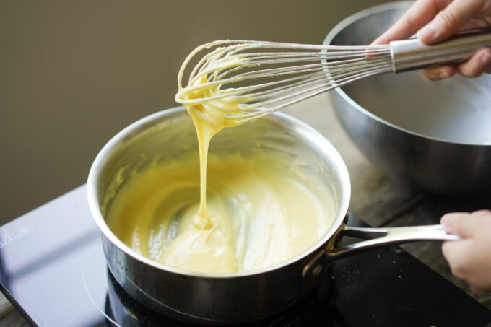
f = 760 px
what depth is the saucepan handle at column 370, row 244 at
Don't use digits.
Fifty-four centimetres
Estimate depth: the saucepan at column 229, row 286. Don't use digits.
Fifty-two centimetres
